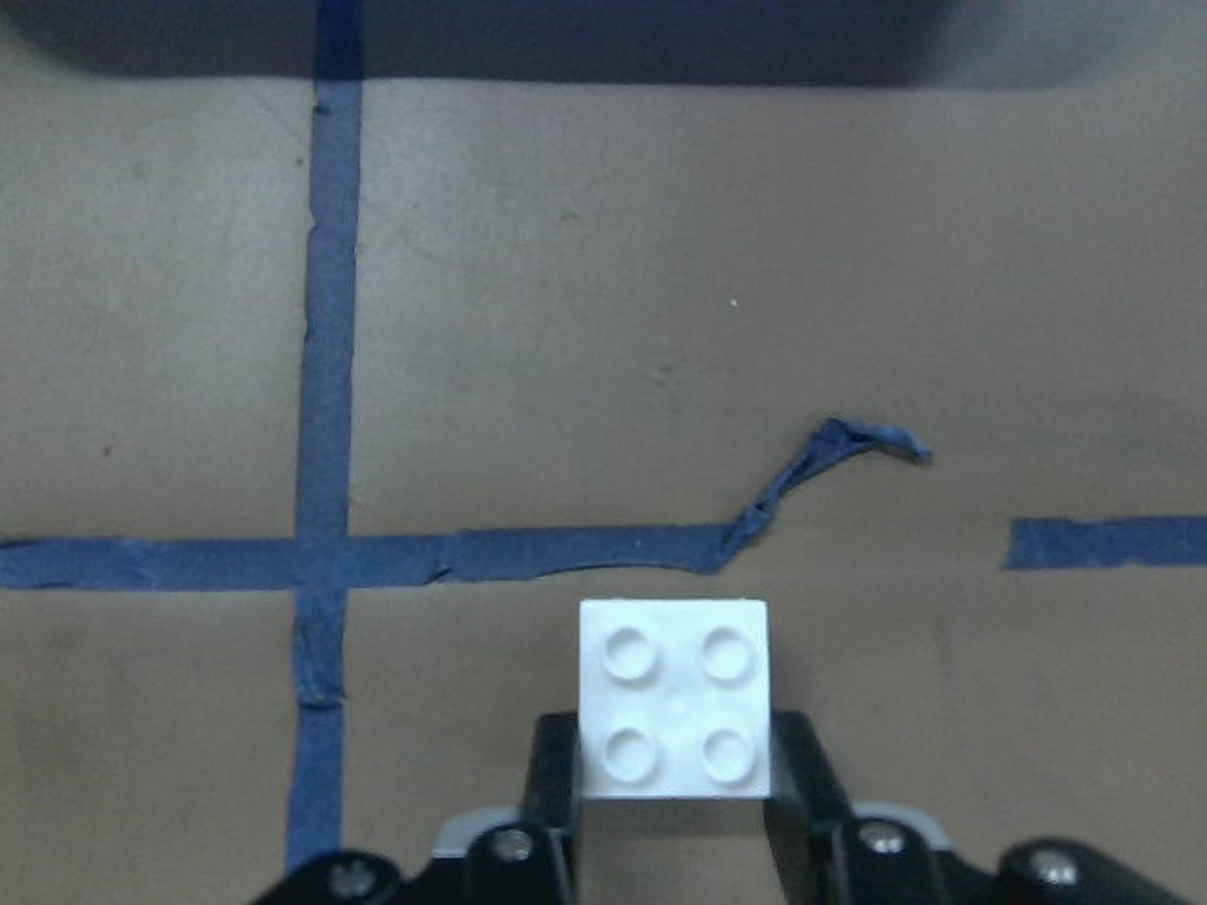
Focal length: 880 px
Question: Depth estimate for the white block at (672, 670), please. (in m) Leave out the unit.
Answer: 0.145

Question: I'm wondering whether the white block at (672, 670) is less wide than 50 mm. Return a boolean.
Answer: true

